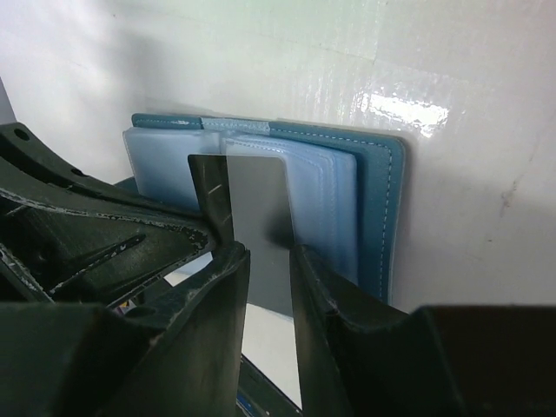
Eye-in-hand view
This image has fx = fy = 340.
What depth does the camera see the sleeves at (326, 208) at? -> Approximately 13.0 centimeters.
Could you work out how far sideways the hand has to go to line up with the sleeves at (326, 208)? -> Right: 2.2 centimeters.
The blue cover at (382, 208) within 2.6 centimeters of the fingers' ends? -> No.
